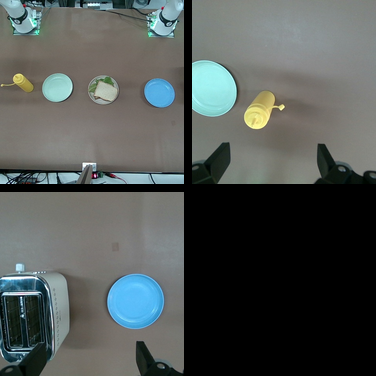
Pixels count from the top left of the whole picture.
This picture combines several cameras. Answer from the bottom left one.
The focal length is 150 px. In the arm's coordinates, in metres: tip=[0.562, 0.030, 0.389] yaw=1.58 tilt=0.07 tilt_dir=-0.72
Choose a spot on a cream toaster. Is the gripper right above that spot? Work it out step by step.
Cream toaster: pixel (30, 313)
Where the gripper would land: (104, 289)
Gap right in the image ~ -0.189 m
Gap up in the image ~ -0.037 m
Image right, in the arm's axes = (cos(yaw), sin(yaw)) = (cos(1.58), sin(1.58)) = (-0.009, 1.000)
Image up, in the arm's axes = (-sin(yaw), cos(yaw)) = (-1.000, -0.009)
Move = gap right * image right + gap up * image up = -0.189 * (-0.009, 1.000) + (-0.037) * (-1.000, -0.009) = (0.039, -0.189) m
New position = tip + move = (0.562, 0.030) + (0.039, -0.189) = (0.601, -0.159) m
Distance to move = sqrt(0.039**2 + (-0.189)**2) = 0.193 m
Lined up (within 0.02 m)? 0.193 >= 0.02, so no
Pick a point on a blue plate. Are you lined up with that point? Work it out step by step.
Blue plate: pixel (135, 300)
Where the gripper would land: (104, 289)
Gap right in the image ~ 0.114 m
Gap up in the image ~ -0.041 m
Image right, in the arm's axes = (cos(yaw), sin(yaw)) = (cos(1.58), sin(1.58)) = (-0.009, 1.000)
Image up, in the arm's axes = (-sin(yaw), cos(yaw)) = (-1.000, -0.009)
Move = gap right * image right + gap up * image up = 0.114 * (-0.009, 1.000) + (-0.041) * (-1.000, -0.009) = (0.040, 0.114) m
New position = tip + move = (0.562, 0.030) + (0.040, 0.114) = (0.602, 0.144) m
Distance to move = sqrt(0.040**2 + 0.114**2) = 0.121 m
Lined up (within 0.02 m)? 0.121 >= 0.02, so no
